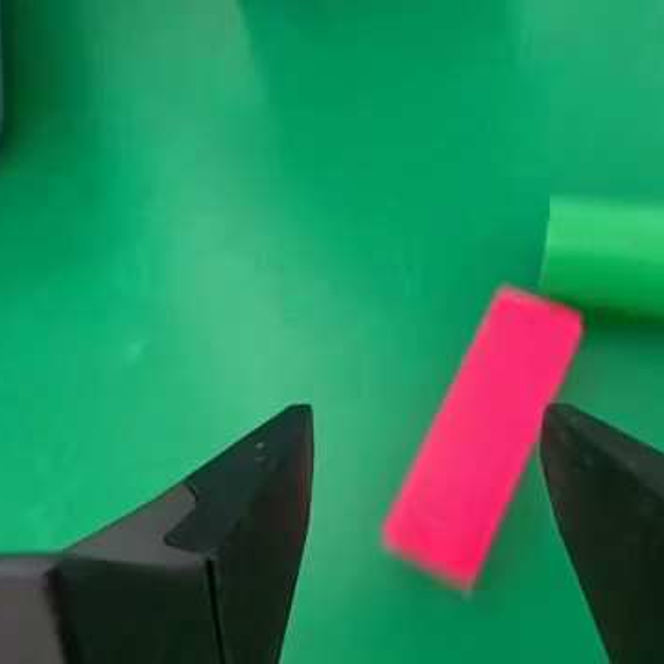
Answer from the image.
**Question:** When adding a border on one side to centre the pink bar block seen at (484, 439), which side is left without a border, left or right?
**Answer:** Left

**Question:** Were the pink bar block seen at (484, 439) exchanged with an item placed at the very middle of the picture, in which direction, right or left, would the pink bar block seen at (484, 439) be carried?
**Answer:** Left

